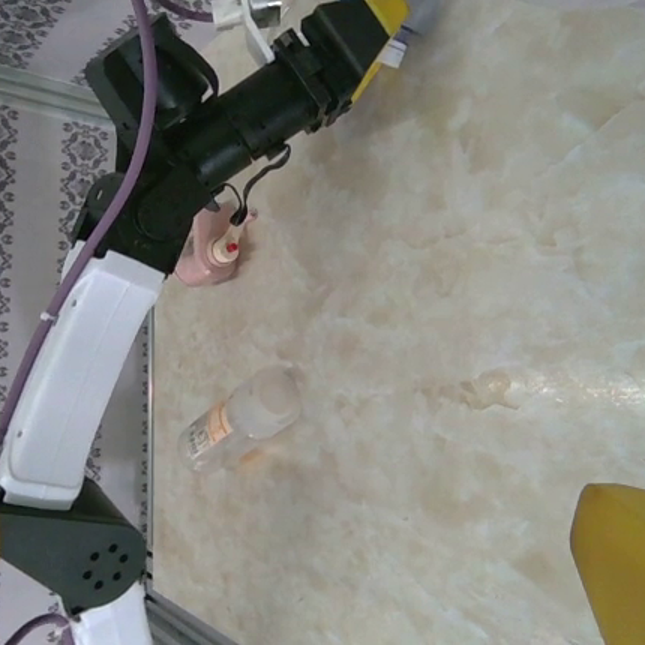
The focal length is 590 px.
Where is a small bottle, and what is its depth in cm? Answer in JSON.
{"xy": [261, 405], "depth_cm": 54.1}
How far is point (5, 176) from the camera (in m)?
0.81
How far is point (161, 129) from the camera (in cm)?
40.8
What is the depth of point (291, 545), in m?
0.56
